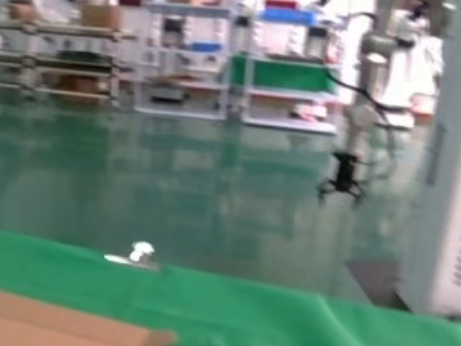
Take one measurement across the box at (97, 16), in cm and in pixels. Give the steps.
Actual size ≈ 38.3 cm
Edges: (81, 16), (121, 18)
Size in pixels = √((121 - 81)² + (18 - 16)²) = 40 px
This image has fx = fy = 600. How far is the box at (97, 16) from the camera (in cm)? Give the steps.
Depth = focal length · actual size / size in pixels = 600 · 38.3 / 40 = 574.5 cm
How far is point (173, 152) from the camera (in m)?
4.502
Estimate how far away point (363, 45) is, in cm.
189.8
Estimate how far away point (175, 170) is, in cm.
401.2
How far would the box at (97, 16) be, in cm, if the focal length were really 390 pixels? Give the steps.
Depth = focal length · actual size / size in pixels = 390 · 38.3 / 40 = 373.4 cm
